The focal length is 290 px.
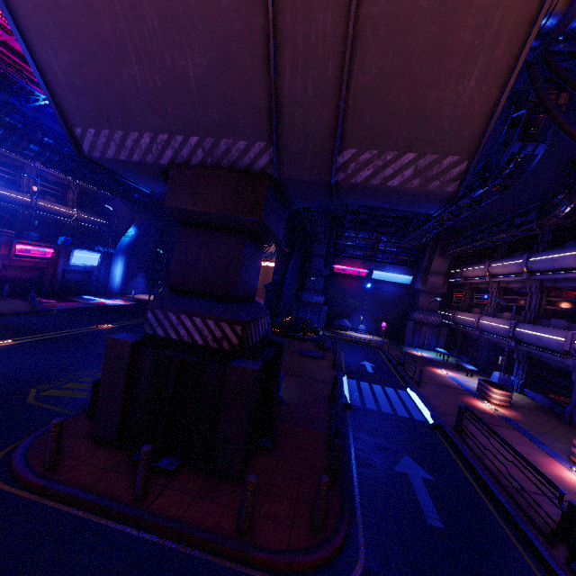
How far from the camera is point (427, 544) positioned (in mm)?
6156

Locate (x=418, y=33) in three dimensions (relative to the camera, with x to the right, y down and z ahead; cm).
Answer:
(221, -430, 487)

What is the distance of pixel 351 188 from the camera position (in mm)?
7242

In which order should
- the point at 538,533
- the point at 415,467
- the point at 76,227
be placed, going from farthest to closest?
the point at 76,227
the point at 415,467
the point at 538,533

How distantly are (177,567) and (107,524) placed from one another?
5.40 ft

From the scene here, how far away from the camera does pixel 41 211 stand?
1196 inches

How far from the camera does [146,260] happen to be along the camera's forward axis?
36938 millimetres

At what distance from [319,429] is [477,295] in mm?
25180

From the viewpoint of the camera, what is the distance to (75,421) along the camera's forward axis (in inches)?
316

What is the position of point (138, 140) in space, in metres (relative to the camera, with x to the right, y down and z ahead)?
(-3.87, -3.80, 7.45)

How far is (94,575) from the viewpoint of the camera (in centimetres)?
451

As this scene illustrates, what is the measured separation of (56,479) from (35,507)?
20.9 inches

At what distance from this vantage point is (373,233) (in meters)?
32.3

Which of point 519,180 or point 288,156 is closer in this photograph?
point 288,156

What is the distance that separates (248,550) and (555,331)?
62.9 feet

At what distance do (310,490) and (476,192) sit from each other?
517 inches

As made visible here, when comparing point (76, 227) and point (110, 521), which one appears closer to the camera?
point (110, 521)

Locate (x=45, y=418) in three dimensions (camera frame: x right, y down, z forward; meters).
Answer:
(-6.98, 3.74, 8.29)

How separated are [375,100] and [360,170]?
1396mm

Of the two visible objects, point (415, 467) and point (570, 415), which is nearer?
point (415, 467)

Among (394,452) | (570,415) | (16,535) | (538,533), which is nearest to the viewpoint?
(16,535)

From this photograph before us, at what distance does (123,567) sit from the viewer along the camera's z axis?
4.69 metres

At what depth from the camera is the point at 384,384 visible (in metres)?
16.9
